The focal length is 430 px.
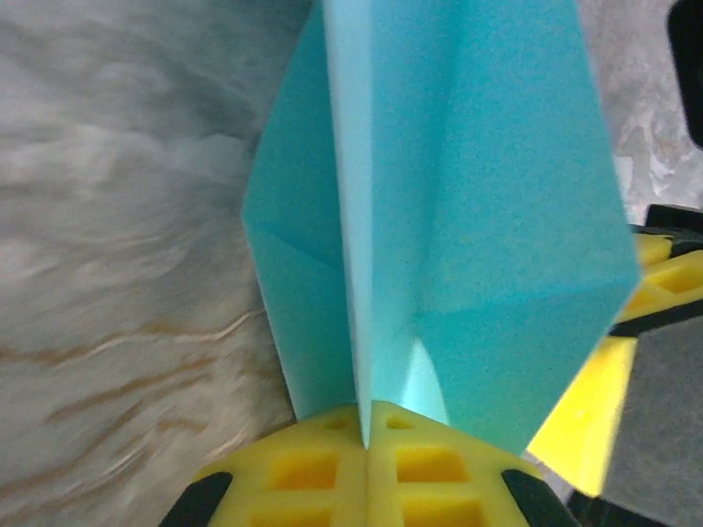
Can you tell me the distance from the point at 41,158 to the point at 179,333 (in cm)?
2.9

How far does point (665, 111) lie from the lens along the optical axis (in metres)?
0.221

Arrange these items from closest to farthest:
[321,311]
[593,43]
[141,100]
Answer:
[141,100] < [321,311] < [593,43]

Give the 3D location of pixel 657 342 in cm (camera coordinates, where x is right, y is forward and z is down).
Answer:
(5.4, 7.7, 1.4)

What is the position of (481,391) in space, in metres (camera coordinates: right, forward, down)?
(0.025, 0.088, 0.026)

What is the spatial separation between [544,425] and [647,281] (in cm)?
4.0

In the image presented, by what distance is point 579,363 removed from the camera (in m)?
0.078

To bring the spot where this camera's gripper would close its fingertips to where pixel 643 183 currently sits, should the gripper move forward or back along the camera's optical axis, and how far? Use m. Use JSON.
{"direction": "forward", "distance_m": 0.130}

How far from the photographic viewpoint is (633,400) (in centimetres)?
8.0

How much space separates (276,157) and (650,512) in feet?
0.330

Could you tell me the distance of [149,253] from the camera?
0.059 meters

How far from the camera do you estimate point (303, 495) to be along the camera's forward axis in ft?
0.190

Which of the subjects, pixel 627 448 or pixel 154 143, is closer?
pixel 154 143

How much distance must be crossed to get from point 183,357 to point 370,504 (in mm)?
34

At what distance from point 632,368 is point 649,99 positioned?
176 mm

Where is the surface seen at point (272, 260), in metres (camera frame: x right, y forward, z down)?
(-0.014, 0.071, -0.001)

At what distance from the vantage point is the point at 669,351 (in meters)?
0.077

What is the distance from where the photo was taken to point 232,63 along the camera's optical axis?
0.060m

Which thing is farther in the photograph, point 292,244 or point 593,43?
point 593,43

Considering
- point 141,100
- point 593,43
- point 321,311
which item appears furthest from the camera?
point 593,43

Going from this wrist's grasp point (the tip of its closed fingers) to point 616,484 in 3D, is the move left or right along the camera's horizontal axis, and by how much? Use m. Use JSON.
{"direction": "right", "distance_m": 0.051}

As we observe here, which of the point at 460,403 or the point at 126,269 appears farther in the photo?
the point at 460,403

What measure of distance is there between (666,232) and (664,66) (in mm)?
123

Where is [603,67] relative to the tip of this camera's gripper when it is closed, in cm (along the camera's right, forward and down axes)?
(8.7, 5.9, -10.5)

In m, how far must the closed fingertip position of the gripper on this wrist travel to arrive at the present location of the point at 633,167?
0.191

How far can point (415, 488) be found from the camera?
0.195ft

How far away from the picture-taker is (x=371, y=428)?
0.247 ft
